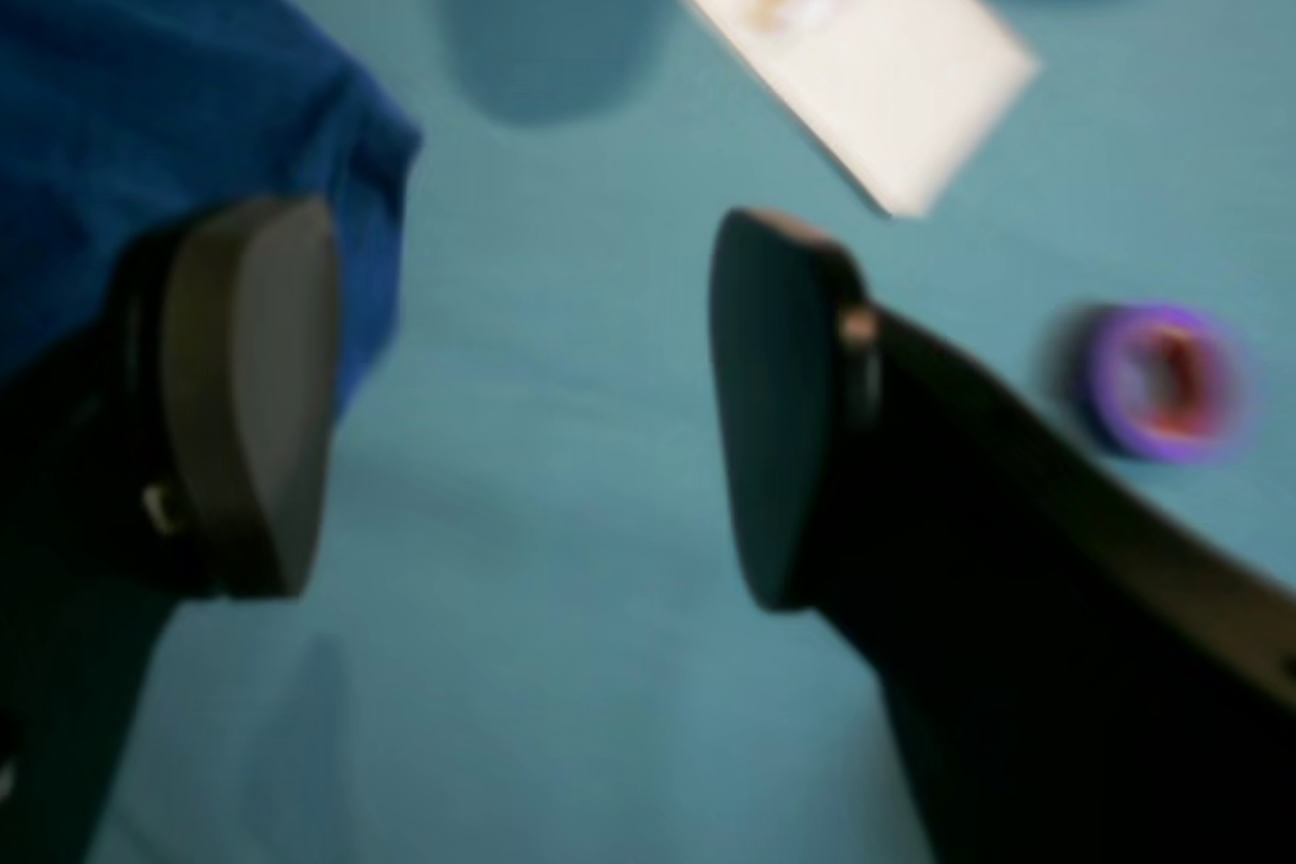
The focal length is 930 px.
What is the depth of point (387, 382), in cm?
24.7
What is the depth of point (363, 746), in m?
0.234
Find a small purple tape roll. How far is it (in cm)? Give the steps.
Position in the image: (1163, 395)
Edges: (1160, 304), (1160, 461)
Apparent span = 461 - 304 = 157 px
True span ≈ 5.0 cm
Depth = focal length × true span / apparent span = 930 × 5.0 / 157 = 29.6 cm
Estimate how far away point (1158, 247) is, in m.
0.314
